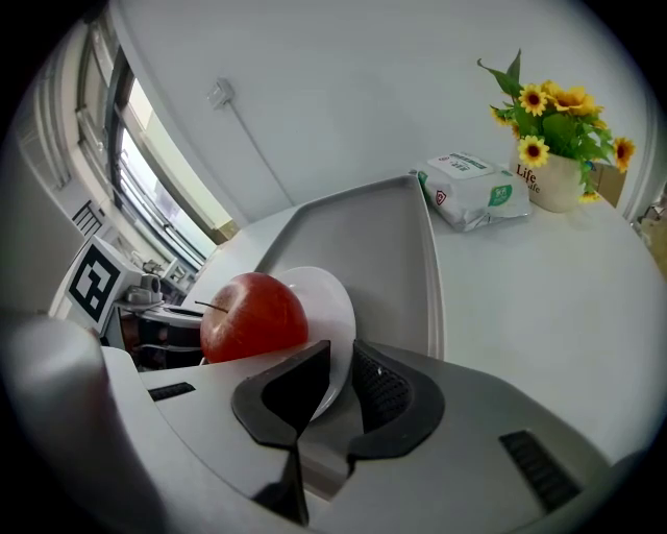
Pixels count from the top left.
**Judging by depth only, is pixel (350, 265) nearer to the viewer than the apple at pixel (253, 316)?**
Nope

